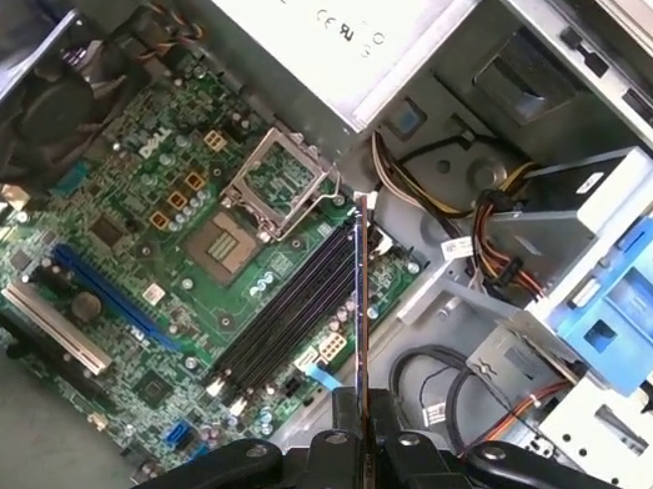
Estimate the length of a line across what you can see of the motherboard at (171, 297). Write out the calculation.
Real size ≈ 24.8 cm
Endpoints: (71, 402), (314, 150)
Size in pixels = √((314 - 71)² + (402 - 150)²) = 350 px
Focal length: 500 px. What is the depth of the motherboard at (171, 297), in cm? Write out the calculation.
Depth = focal length × real size / size in pixels = 500 × 24.8 / 350 = 35.4 cm
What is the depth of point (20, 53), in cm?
20.3
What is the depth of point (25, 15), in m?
0.202
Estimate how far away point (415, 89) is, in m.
0.357
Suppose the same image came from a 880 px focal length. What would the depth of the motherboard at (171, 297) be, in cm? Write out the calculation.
Depth = focal length × real size / size in pixels = 880 × 24.8 / 350 = 62.4 cm
